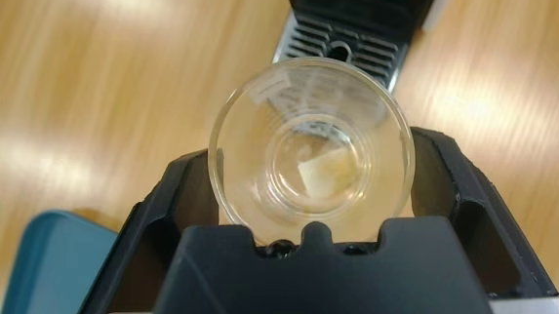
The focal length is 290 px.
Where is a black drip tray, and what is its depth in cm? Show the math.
Location: (308, 36)
Edge pixels: (282, 36), (400, 66)
Size in pixels = √((400 - 282)² + (66 - 36)²) = 122 px
Real size ≈ 8.2 cm
Depth = focal length · real size / size in pixels = 290 · 8.2 / 122 = 19.5 cm
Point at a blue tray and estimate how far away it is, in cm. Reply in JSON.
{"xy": [63, 248], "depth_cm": 23.7}
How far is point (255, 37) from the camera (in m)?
0.228
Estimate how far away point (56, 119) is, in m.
0.246
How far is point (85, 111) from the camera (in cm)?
24.3
